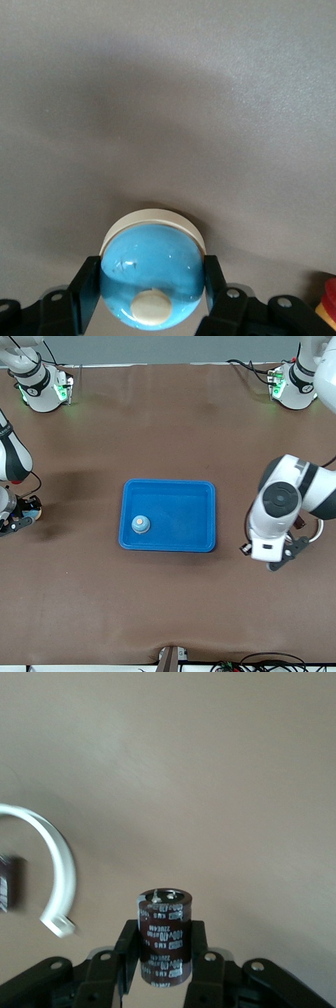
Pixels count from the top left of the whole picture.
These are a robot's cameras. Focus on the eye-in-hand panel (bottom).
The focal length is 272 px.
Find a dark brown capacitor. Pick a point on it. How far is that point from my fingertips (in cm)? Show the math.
Where the fingertips would meet: pixel (164, 945), depth ≈ 16.4 cm
Dark brown capacitor: pixel (164, 931), depth ≈ 13.7 cm
Ahead = object depth − fingertip depth = 13.7 − 16.4 = -2.7 cm
Right of the fingertips ≈ 0.2 cm
Down from the fingertips ≈ -1.7 cm
Distance = √(ahead² + right² + down²) = √((-2.7)² + 0.2² + (-1.7)²) = 3.2 cm
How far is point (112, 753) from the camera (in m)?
0.305
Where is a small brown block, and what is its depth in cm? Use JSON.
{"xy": [3, 883], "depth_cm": 30.5}
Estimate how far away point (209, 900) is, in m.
0.302
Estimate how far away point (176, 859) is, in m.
0.304
